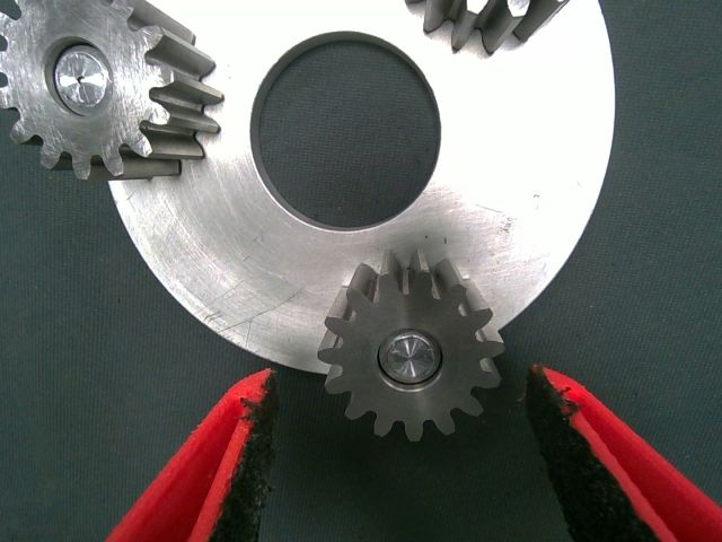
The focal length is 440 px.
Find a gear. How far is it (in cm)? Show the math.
Location: (410, 343)
Endpoints: (335, 302), (482, 388)
Size in the image = sqrt((482 - 335)^2 + (388 - 302)^2) = 170 px
True size ≈ 4.0 cm
Distance from the camera = focal length * true size / size in the image = 440 * 4.0 / 170 = 10.4 cm
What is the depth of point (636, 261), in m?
0.12
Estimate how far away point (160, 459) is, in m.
0.15
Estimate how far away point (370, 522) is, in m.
0.15
